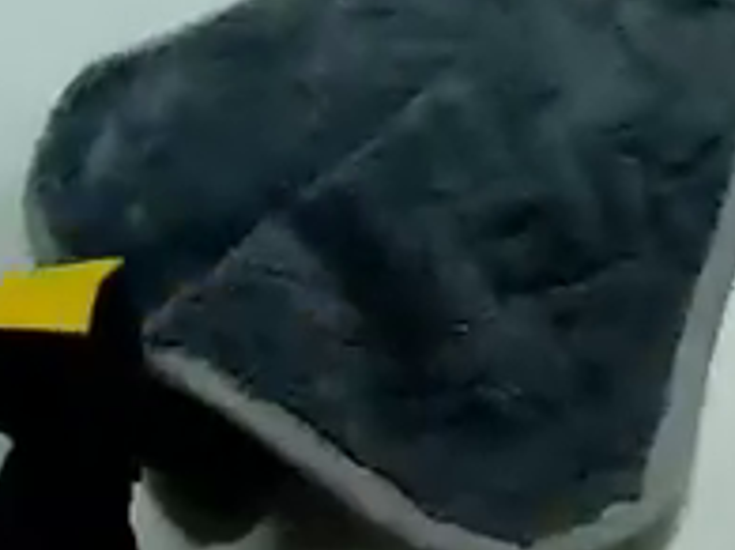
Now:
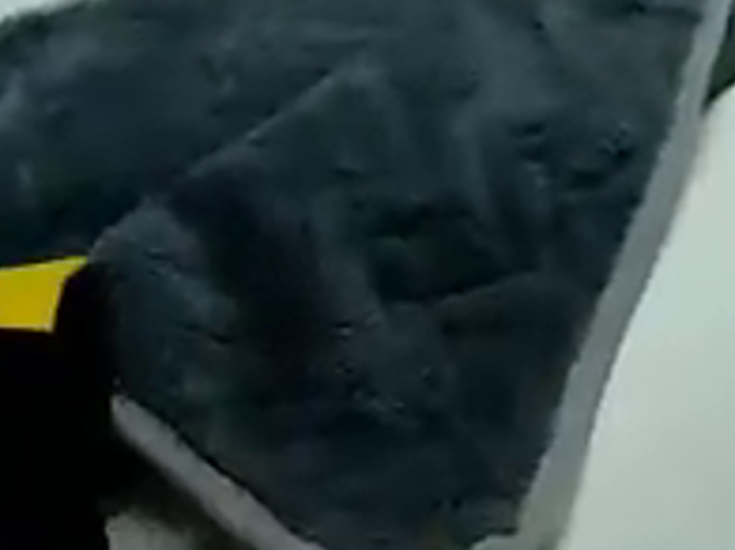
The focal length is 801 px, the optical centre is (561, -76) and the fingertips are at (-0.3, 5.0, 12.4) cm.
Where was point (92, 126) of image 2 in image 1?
[192, 159]
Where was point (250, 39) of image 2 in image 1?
[339, 63]
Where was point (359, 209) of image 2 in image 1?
[466, 214]
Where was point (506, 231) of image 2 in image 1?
[607, 224]
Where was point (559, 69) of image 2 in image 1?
[642, 67]
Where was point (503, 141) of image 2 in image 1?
[595, 140]
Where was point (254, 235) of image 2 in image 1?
[369, 247]
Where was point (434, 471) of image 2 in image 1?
[557, 451]
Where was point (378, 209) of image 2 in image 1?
[486, 211]
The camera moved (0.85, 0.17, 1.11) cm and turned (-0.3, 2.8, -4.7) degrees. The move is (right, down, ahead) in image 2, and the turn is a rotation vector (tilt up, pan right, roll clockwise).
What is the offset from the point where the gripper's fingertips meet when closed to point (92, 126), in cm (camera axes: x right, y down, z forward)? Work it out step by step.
In image 1: (192, 159)
Lens distortion: too large to triangulate
Depth ≈ 19.7 cm
Right of the camera ≈ -13.5 cm
Down from the camera ≈ 5.8 cm
Offset = (right, down, depth) - fingertips = (-13.5, 5.8, 19.7) - (-0.3, 5.0, 12.4) = (-13.2, 0.8, 7.3) cm
Between the fingers? no
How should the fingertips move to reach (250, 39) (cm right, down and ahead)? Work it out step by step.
In image 1: (339, 63)
Lens distortion: too large to triangulate
Depth ≈ 23.9 cm
Right of the camera ≈ -9.9 cm
Down from the camera ≈ 3.7 cm
Offset = (right, down, depth) - fingertips = (-9.9, 3.7, 23.9) - (-0.3, 5.0, 12.4) = (-9.6, -1.3, 11.5) cm
Between the fingers? no
